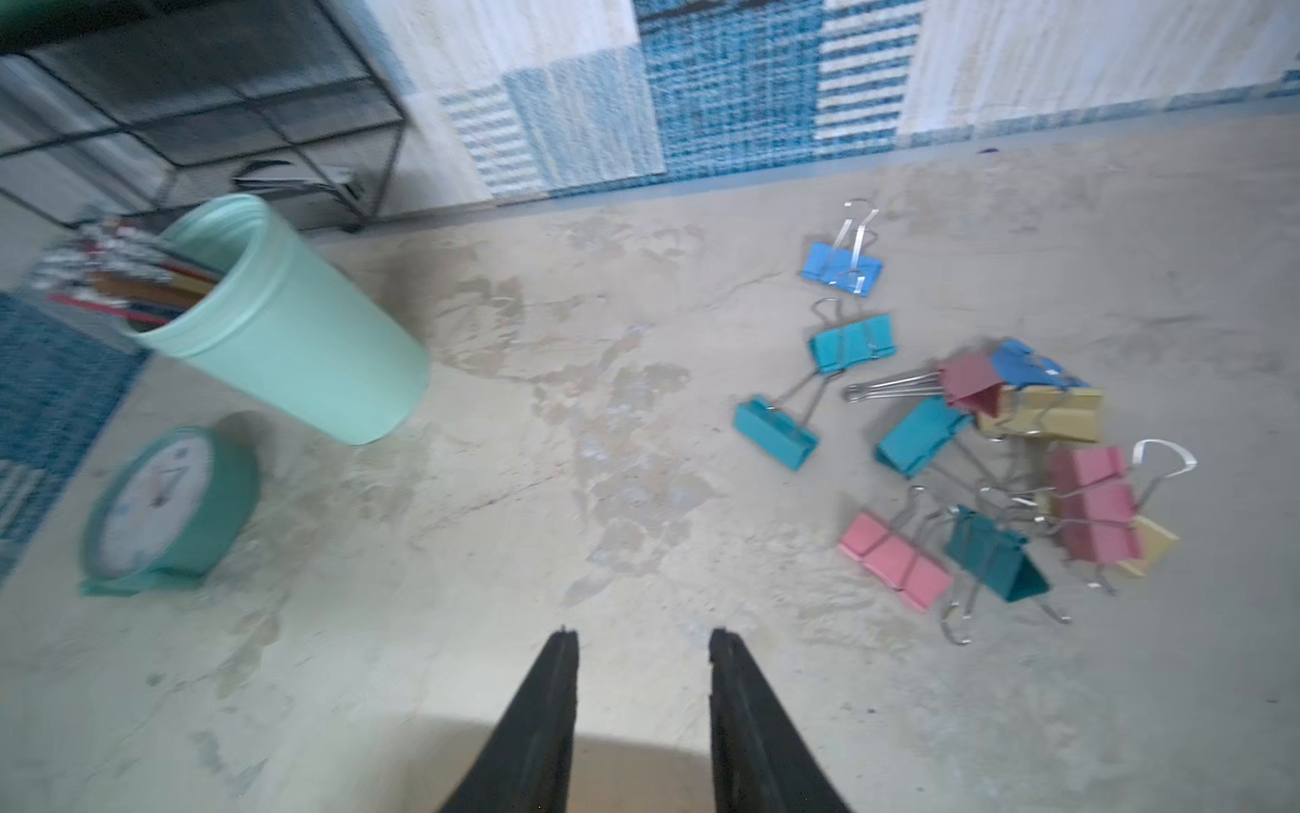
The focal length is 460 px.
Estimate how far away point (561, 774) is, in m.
0.083
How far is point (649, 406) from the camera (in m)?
0.343
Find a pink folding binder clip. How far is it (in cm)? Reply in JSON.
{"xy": [873, 543], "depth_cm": 25.4}
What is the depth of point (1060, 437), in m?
0.252
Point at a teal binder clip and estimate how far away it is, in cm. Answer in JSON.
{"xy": [850, 343], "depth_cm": 31.0}
